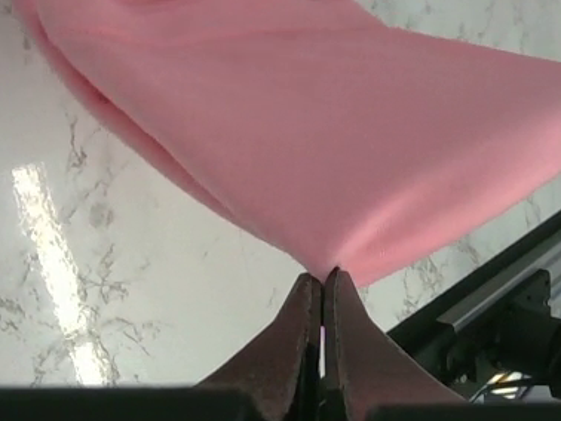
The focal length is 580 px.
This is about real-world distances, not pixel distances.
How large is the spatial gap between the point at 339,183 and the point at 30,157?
16.7 centimetres

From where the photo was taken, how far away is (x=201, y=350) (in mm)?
351

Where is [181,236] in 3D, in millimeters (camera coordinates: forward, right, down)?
(332, -55, 15)

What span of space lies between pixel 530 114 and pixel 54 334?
0.242 meters

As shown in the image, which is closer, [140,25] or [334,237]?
[334,237]

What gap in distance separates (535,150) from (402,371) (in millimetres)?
165

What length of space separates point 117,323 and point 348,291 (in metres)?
0.224

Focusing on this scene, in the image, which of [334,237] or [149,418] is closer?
[149,418]

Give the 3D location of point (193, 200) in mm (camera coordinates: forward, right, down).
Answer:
(334, -48, -5)

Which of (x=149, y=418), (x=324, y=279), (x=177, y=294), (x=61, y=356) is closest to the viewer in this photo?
(x=149, y=418)

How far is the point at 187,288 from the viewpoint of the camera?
13.35 inches

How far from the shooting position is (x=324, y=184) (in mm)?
174

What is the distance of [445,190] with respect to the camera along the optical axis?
0.186m

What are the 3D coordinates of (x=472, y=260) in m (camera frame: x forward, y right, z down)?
(0.535, 0.181, 0.047)

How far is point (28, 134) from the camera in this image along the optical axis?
274 millimetres

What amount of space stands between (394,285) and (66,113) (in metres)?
0.284

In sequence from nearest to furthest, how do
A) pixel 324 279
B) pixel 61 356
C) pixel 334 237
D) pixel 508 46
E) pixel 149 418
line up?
pixel 149 418
pixel 324 279
pixel 334 237
pixel 61 356
pixel 508 46

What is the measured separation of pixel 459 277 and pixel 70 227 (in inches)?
14.05

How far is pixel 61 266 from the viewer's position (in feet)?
0.957

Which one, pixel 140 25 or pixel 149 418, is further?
pixel 140 25

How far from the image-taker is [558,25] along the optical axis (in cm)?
58.2

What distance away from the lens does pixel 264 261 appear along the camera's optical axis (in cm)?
37.3

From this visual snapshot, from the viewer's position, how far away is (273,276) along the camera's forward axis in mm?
380
